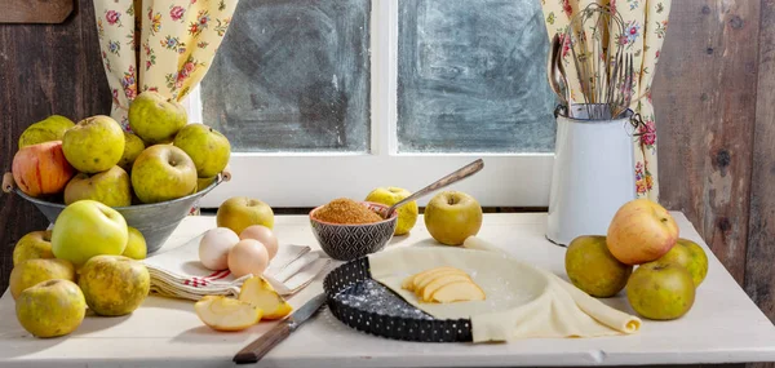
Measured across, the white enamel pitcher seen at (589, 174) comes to 0.4 ft.
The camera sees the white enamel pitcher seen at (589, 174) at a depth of 7.2 ft.
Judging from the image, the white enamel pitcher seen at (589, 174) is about 0.6 ft long.
